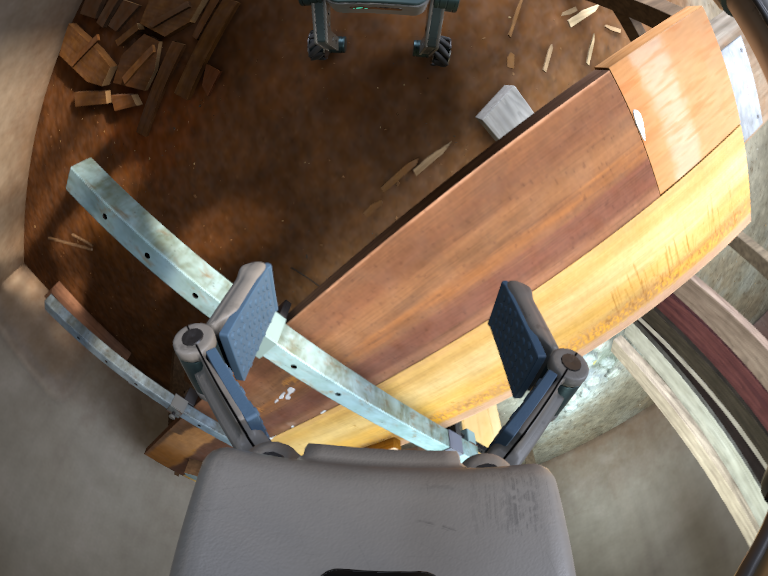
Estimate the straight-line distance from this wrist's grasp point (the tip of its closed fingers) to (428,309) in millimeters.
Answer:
345

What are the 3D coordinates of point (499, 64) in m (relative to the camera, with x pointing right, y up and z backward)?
(0.399, 0.773, -0.874)

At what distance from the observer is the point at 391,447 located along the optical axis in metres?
0.686

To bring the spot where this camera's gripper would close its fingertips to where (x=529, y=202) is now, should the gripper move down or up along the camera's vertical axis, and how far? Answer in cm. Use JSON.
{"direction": "up", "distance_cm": 11.1}

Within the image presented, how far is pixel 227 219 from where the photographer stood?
1249 mm

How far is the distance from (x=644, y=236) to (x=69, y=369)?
294.5 cm

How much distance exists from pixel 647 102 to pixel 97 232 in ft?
7.157

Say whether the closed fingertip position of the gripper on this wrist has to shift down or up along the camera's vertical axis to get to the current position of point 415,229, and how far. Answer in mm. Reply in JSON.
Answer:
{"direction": "up", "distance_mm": 76}

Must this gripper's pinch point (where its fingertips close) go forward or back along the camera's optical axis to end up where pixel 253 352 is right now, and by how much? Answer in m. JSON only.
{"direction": "back", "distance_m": 0.023}

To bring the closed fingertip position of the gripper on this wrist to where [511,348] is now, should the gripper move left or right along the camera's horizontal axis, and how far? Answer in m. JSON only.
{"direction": "right", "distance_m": 0.048}

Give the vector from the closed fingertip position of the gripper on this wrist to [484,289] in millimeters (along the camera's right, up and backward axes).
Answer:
(145, 0, -314)

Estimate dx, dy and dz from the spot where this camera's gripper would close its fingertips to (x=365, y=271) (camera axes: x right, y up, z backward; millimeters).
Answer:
(-26, 25, -302)

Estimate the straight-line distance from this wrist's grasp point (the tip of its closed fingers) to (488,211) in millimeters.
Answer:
294

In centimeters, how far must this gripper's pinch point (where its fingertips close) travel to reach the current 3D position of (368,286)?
31.7

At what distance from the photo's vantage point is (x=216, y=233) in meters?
1.289

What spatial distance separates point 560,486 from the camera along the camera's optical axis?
2.355 metres

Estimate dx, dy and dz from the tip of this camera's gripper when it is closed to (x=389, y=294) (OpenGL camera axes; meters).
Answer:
(0.007, -0.007, -0.323)

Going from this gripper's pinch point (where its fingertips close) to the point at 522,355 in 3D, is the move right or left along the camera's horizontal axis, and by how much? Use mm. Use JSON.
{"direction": "right", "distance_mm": 48}

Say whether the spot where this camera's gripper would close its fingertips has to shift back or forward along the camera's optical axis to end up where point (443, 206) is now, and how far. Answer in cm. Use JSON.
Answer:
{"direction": "forward", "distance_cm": 24.3}

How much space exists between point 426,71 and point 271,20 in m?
0.579
